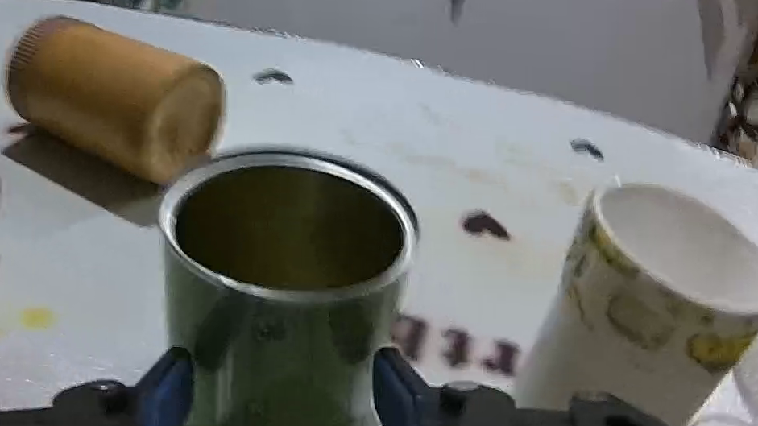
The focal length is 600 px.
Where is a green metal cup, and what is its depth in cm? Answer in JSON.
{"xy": [286, 250], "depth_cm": 17.9}
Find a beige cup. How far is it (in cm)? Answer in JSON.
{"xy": [667, 293], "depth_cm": 12.2}
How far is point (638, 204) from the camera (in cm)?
15.7
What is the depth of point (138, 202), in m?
0.310
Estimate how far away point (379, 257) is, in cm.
15.9
